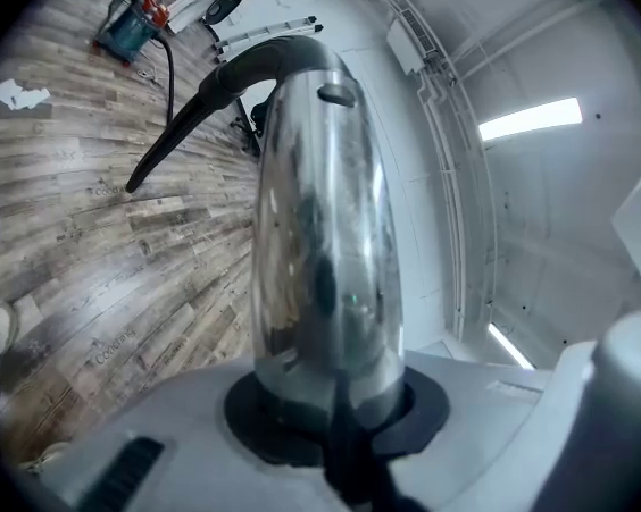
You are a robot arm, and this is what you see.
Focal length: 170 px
How much distance separates the camera from point (399,169)? Roughly is fine. Answer: Roughly 2.6 m from the viewpoint.
What's the camera's distance to point (448,198)? Roughly is fine. Answer: Depth: 2.3 m.
State how much farther from the camera point (454,202) is than point (177,193). Roughly is fine. Answer: Around 1.4 m, I think.
From this vantage point, how far off is point (459,213)? Roughly is fine. Answer: About 2.2 m from the camera.
Point (413,158) is it farther from camera than point (419,295)? Write 1 for yes and 0 for no. Answer: 0
Determine the distance from point (448,198) to point (177,193). Roughly is fine. Answer: Around 3.4 m, point to point.
